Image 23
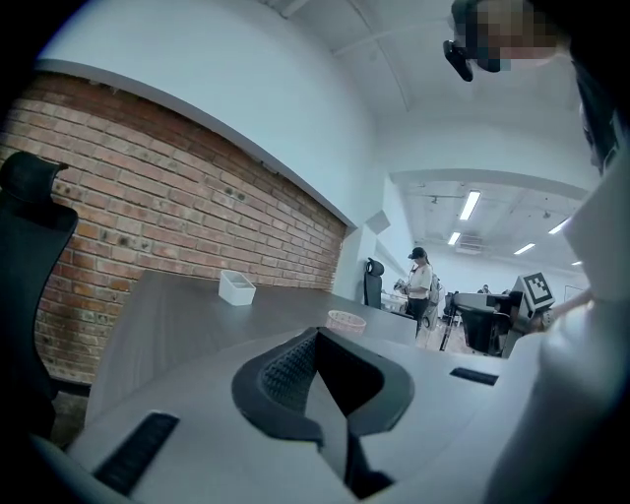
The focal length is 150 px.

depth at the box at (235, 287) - 44.8 centimetres
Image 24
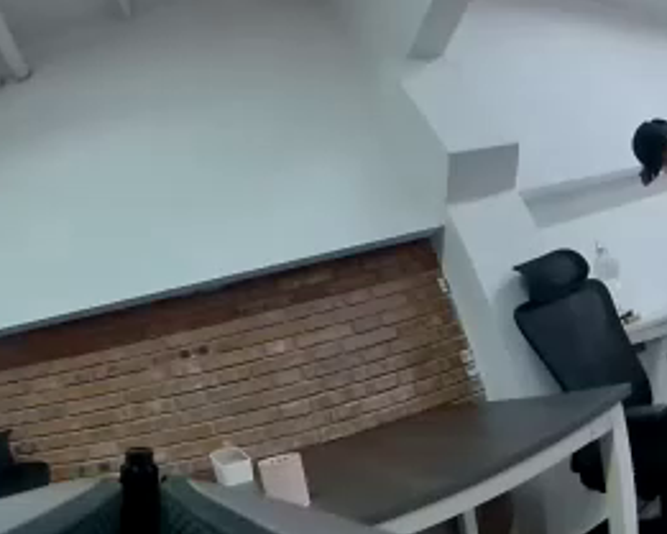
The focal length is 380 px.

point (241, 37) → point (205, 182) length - 98.2 centimetres
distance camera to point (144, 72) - 167.5 centimetres
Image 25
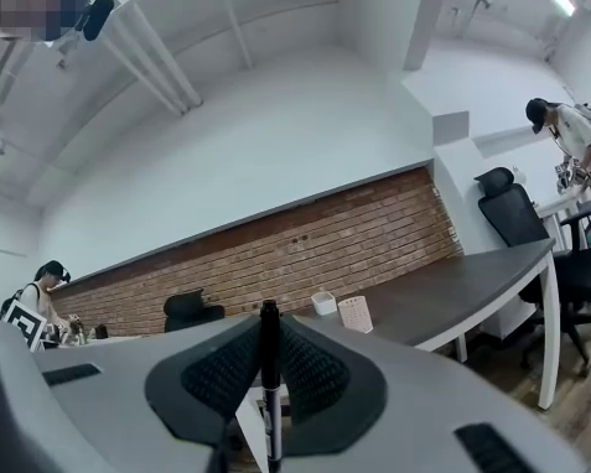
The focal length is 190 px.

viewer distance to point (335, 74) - 140.6 centimetres
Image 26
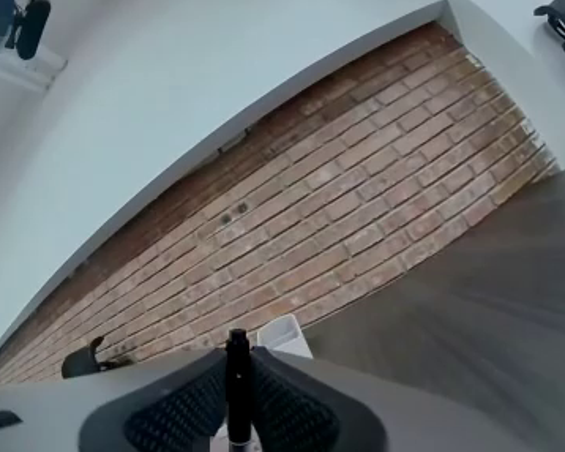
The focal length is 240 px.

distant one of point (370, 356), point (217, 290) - point (217, 290)
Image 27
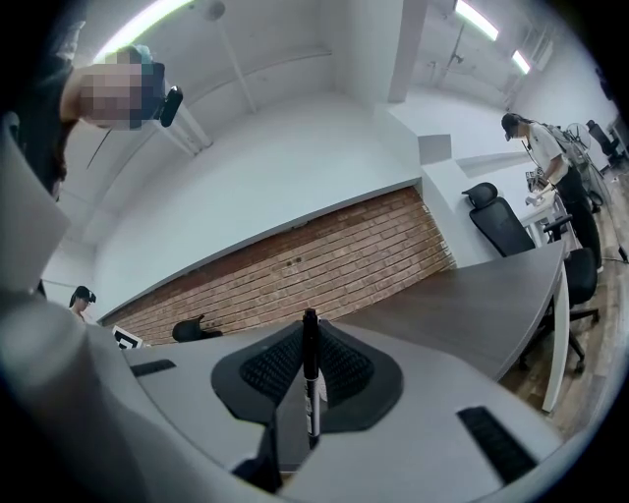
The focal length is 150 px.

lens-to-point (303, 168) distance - 104.7 centimetres
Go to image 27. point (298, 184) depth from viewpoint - 101.1 centimetres
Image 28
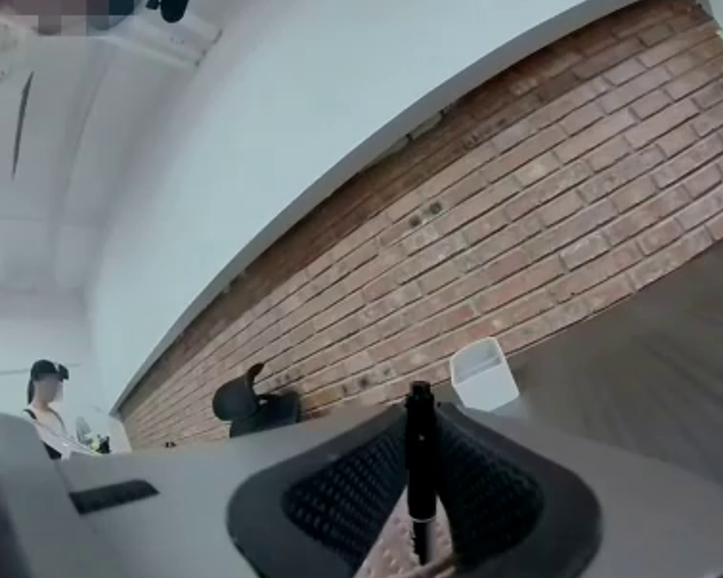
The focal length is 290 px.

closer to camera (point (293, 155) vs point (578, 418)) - point (578, 418)
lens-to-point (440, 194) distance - 75.8 centimetres
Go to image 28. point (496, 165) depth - 66.2 centimetres
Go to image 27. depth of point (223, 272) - 104.9 centimetres
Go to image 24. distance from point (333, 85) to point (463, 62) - 64.1 centimetres
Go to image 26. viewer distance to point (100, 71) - 94.1 centimetres
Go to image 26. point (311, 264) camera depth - 74.7 centimetres
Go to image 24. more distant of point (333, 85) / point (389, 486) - point (333, 85)
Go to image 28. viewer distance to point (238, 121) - 111.4 centimetres
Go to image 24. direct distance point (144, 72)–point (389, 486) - 197.7 centimetres
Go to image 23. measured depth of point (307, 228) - 112.2 centimetres
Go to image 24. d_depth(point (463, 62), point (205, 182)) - 37.5 centimetres
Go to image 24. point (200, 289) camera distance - 148.7 centimetres
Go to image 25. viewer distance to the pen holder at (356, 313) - 53.8 centimetres
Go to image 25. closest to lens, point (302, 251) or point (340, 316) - point (340, 316)
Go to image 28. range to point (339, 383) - 99.8 centimetres
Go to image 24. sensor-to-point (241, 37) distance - 192.3 centimetres
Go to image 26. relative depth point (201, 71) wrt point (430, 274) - 23.3 centimetres
